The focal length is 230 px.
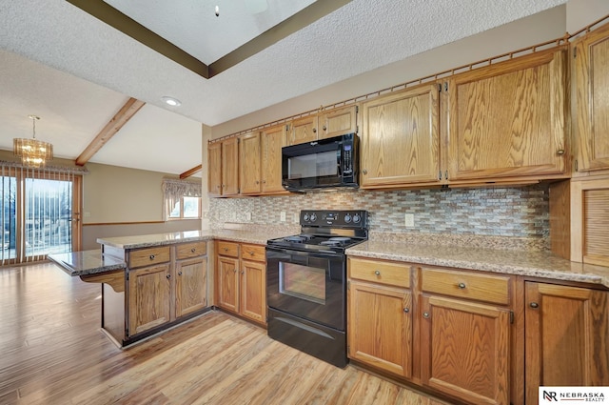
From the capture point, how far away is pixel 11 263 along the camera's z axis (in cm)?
476

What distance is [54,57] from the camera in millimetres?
1904

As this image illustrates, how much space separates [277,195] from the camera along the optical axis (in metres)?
2.85

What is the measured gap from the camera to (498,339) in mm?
1258

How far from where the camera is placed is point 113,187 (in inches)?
243

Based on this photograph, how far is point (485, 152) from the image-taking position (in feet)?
4.91

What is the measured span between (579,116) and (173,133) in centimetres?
584

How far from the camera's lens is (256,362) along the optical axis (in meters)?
1.85

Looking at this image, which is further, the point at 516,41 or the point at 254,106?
the point at 254,106

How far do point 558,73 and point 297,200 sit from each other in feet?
7.18

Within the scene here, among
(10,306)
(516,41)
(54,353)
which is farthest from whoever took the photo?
(10,306)

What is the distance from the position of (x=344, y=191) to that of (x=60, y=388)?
2.63 m

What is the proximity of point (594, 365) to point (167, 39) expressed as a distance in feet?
11.0

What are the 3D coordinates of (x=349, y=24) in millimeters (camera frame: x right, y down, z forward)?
(323, -1272, 1651)

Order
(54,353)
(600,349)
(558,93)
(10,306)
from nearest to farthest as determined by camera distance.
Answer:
(600,349) → (558,93) → (54,353) → (10,306)

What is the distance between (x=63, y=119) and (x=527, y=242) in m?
6.42

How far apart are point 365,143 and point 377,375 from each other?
5.86 ft

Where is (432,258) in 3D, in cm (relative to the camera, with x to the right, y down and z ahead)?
(79, 35, 142)

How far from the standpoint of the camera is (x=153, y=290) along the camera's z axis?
220 centimetres

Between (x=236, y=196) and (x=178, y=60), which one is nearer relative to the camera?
(x=178, y=60)

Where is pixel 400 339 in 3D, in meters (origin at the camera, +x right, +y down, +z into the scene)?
(0.64, 0.91, 1.54)

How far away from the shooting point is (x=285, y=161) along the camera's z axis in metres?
2.37

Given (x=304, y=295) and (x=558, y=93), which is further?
(x=304, y=295)
